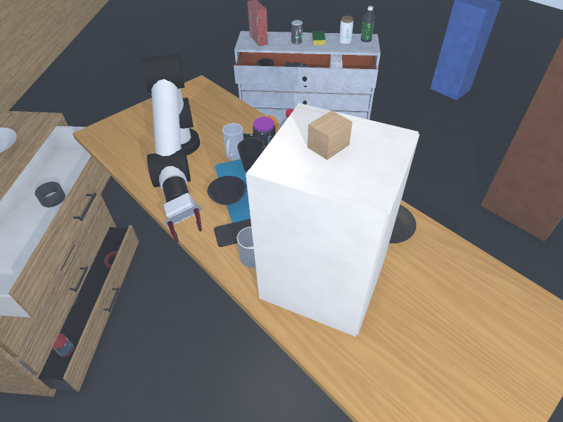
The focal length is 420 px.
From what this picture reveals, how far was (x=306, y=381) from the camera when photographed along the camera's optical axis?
1822mm

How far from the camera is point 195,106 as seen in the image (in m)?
1.707

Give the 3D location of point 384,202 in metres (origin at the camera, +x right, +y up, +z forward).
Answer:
(0.177, 0.014, 0.718)

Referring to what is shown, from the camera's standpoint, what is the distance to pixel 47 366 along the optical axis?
1.867 meters

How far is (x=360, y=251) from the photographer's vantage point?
0.788m

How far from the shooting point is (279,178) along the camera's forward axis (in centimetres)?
76.3

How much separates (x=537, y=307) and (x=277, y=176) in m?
0.791

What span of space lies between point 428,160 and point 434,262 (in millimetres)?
1781

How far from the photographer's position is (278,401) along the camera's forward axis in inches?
69.62

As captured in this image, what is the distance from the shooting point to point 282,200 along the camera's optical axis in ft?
2.560

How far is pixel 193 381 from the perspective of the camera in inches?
72.04

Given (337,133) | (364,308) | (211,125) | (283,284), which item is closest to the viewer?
(337,133)

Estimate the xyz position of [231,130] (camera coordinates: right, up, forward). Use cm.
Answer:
(-17.6, 28.1, 146.1)

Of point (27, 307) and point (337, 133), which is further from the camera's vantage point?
point (27, 307)

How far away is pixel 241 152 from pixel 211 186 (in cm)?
14.8

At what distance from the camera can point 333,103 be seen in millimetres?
2700

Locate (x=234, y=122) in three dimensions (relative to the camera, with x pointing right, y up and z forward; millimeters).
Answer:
(-182, 347, 1630)

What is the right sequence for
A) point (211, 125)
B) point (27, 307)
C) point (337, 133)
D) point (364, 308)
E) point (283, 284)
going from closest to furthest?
point (337, 133) < point (364, 308) < point (283, 284) < point (27, 307) < point (211, 125)

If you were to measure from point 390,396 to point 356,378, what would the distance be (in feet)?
0.266

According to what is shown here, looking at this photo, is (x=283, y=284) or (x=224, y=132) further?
(x=224, y=132)

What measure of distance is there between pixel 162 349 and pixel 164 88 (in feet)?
4.050

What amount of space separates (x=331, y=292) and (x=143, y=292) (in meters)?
1.476

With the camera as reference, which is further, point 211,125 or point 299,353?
point 211,125
